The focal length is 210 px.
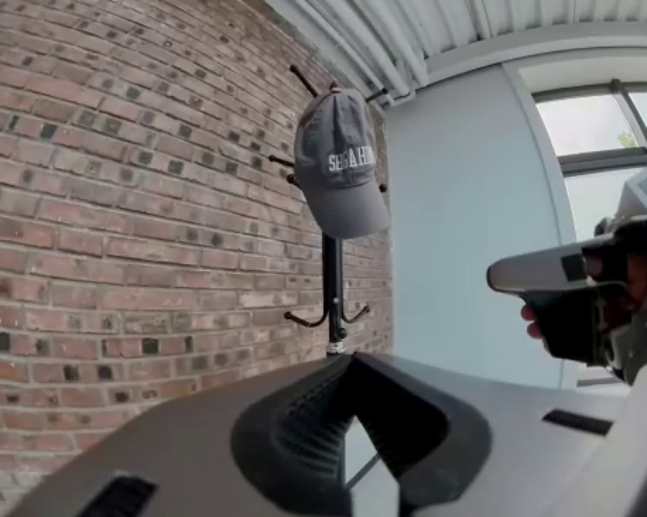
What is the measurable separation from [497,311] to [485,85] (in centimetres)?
170.6

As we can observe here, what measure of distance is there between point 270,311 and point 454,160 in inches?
58.97

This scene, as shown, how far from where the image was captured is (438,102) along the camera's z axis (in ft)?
4.421

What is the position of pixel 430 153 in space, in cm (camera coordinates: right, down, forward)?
(79.1, -80.1, 137.7)

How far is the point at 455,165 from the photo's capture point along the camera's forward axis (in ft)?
4.068

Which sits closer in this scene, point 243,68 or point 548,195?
point 243,68

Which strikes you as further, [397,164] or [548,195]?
[397,164]

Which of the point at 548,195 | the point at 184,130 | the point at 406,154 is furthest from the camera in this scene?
the point at 406,154

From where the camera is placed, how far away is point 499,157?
1032 mm

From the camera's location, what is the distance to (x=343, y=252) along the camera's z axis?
42.56 inches

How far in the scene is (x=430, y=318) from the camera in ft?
4.174

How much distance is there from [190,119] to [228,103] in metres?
0.169

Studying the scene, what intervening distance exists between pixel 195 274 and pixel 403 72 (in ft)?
6.531

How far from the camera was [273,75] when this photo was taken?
789 millimetres

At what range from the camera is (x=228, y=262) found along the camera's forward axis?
64.9cm

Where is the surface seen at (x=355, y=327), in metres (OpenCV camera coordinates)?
(0.164, 0.368, 1.105)

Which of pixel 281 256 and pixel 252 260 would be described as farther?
pixel 281 256

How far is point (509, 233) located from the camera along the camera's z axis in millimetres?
983

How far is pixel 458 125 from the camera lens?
123.1 cm

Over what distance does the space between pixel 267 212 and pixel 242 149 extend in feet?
0.809

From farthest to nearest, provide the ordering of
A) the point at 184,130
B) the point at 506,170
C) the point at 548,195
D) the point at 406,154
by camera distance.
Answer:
the point at 406,154
the point at 506,170
the point at 548,195
the point at 184,130

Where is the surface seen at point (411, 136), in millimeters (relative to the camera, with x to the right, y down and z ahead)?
(703, -1008, 1496)

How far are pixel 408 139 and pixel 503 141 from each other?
73.6cm
